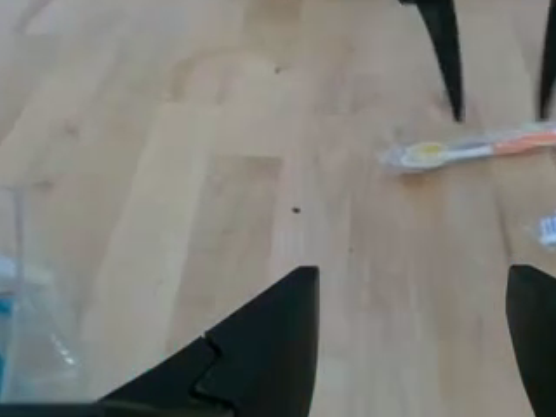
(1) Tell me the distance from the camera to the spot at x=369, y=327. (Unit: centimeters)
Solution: roughly 29.8 centimetres
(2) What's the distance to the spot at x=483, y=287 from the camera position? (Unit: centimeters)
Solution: roughly 30.6 centimetres
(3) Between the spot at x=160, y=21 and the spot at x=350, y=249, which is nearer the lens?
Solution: the spot at x=350, y=249
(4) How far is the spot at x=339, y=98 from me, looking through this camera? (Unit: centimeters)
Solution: roughly 41.4 centimetres
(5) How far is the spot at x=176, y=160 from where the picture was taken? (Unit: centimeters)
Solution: roughly 38.2 centimetres
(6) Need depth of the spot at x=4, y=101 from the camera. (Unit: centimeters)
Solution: roughly 42.9 centimetres
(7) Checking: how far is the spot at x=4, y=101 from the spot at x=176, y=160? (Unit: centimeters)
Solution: roughly 14.3 centimetres
